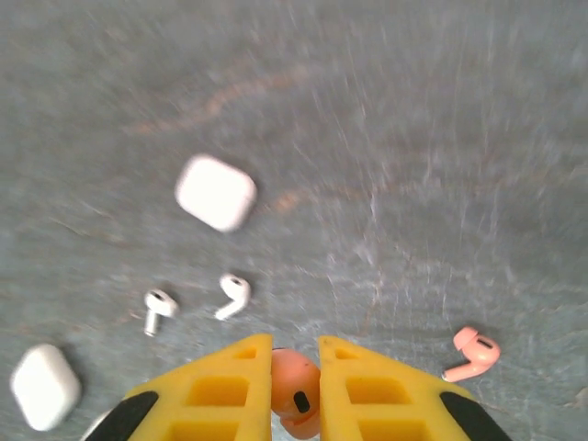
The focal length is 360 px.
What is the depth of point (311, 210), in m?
0.245
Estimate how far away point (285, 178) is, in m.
0.259
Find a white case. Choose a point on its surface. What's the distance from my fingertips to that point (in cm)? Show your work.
Where the fingertips would meet: pixel (299, 352), depth ≈ 9.3 cm
White case: pixel (215, 192), depth ≈ 25.4 cm
Ahead = object depth − fingertip depth = 25.4 − 9.3 = 16.1 cm
Right of the fingertips ≈ -5.9 cm
Down from the fingertips ≈ -5.3 cm
Straight-line distance = √(ahead² + right² + down²) = √(16.1² + (-5.9)² + (-5.3)²) = 17.9 cm
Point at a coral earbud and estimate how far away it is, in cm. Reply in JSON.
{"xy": [295, 372], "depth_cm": 8.5}
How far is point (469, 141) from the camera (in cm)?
21.9
